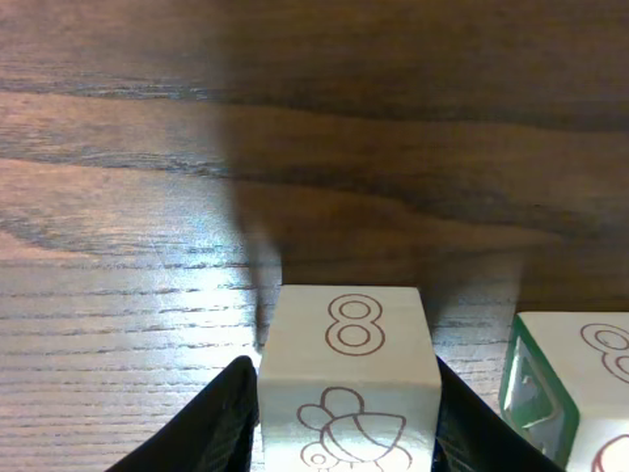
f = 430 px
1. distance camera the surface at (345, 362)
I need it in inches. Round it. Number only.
3
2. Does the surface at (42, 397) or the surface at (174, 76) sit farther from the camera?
surface at (42, 397)
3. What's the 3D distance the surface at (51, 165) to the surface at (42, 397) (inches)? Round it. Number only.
3
